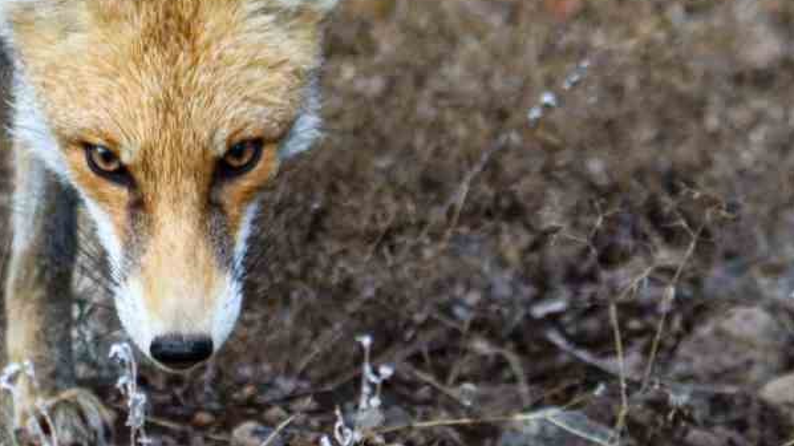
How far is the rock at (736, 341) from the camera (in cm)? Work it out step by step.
Edges: (678, 347), (787, 347)
Physical span ≈ 25.4 cm
Apparent span = 787 − 678 = 109 px
Focal length ≈ 1950 px
Distance from the camera = focal length × physical span / apparent span = 1950 × 25.4 / 109 = 454.4 cm
